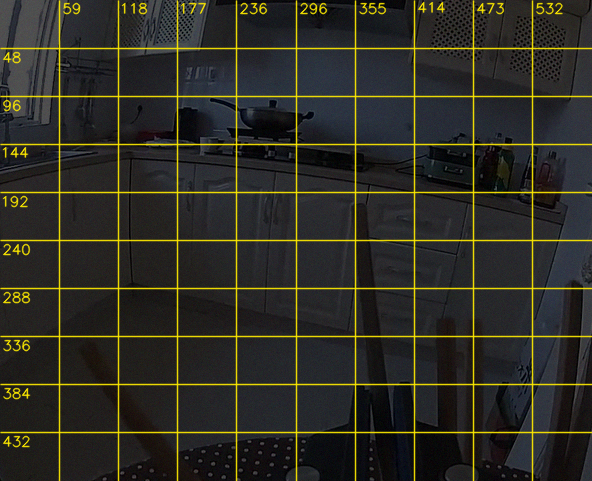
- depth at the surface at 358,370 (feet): 5.3
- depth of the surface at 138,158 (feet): 6.2
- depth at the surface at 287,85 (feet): 7.0
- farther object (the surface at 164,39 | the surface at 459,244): surface at 164,39
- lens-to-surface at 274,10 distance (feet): 5.7
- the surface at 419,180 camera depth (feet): 5.5
